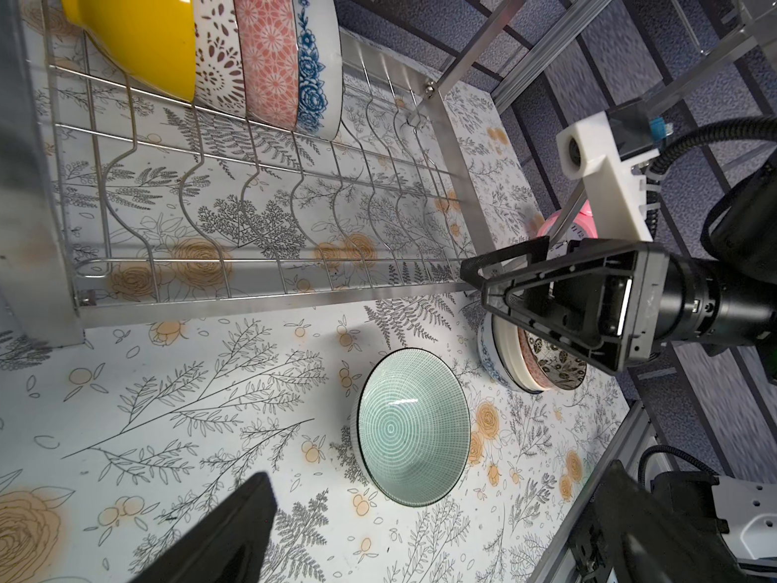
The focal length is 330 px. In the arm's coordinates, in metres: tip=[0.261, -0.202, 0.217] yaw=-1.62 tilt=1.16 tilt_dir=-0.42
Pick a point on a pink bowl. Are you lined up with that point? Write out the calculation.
Pink bowl: pixel (266, 62)
Going straight down, the gripper lands at: (249, 504)
Error right in the image ≈ -0.084 m (measured in the arm's xy plane; from this camera angle, the point appears right of the landing spot)
Error up in the image ≈ 0.249 m
Image right, in the arm's axes = (cos(yaw), sin(yaw)) = (cos(-1.62), sin(-1.62)) = (-0.049, -0.999)
Image up, in the arm's axes = (-sin(yaw), cos(yaw)) = (0.999, -0.049)
Move = error right * image right + error up * image up = -0.084 * (-0.049, -0.999) + 0.249 * (0.999, -0.049) = (0.253, 0.072) m
New position = tip + move = (0.261, -0.202) + (0.253, 0.072) = (0.514, -0.130) m
Distance to move = sqrt(0.253^2 + 0.072^2) = 0.263 m
Lined up (within 0.02 m)? 0.263 >= 0.02, so no
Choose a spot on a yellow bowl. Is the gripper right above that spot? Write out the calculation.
Yellow bowl: pixel (144, 46)
Going straight down, the gripper lands at: (249, 504)
Error right in the image ≈ -0.143 m
Error up in the image ≈ 0.222 m
Image right, in the arm's axes = (cos(yaw), sin(yaw)) = (cos(-1.62), sin(-1.62)) = (-0.049, -0.999)
Image up, in the arm's axes = (-sin(yaw), cos(yaw)) = (0.999, -0.049)
Move = error right * image right + error up * image up = -0.143 * (-0.049, -0.999) + 0.222 * (0.999, -0.049) = (0.229, 0.132) m
New position = tip + move = (0.261, -0.202) + (0.229, 0.132) = (0.490, -0.070) m
Distance to move = sqrt(0.229^2 + 0.132^2) = 0.264 m
Lined up (within 0.02 m)? 0.264 >= 0.02, so no
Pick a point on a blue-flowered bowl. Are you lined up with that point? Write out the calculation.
Blue-flowered bowl: pixel (312, 76)
Going straight down, the gripper lands at: (249, 504)
Error right in the image ≈ -0.055 m (measured in the arm's xy plane; from this camera angle, the point appears right of the landing spot)
Error up in the image ≈ 0.266 m
Image right, in the arm's axes = (cos(yaw), sin(yaw)) = (cos(-1.62), sin(-1.62)) = (-0.049, -0.999)
Image up, in the arm's axes = (-sin(yaw), cos(yaw)) = (0.999, -0.049)
Move = error right * image right + error up * image up = -0.055 * (-0.049, -0.999) + 0.266 * (0.999, -0.049) = (0.268, 0.042) m
New position = tip + move = (0.261, -0.202) + (0.268, 0.042) = (0.529, -0.160) m
Distance to move = sqrt(0.268^2 + 0.042^2) = 0.271 m
Lined up (within 0.02 m)? 0.271 >= 0.02, so no
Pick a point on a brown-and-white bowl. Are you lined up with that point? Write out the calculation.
Brown-and-white bowl: pixel (218, 57)
Going straight down, the gripper lands at: (249, 504)
Error right in the image ≈ -0.109 m
Error up in the image ≈ 0.234 m
Image right, in the arm's axes = (cos(yaw), sin(yaw)) = (cos(-1.62), sin(-1.62)) = (-0.049, -0.999)
Image up, in the arm's axes = (-sin(yaw), cos(yaw)) = (0.999, -0.049)
Move = error right * image right + error up * image up = -0.109 * (-0.049, -0.999) + 0.234 * (0.999, -0.049) = (0.239, 0.097) m
New position = tip + move = (0.261, -0.202) + (0.239, 0.097) = (0.500, -0.105) m
Distance to move = sqrt(0.239^2 + 0.097^2) = 0.258 m
Lined up (within 0.02 m)? 0.258 >= 0.02, so no
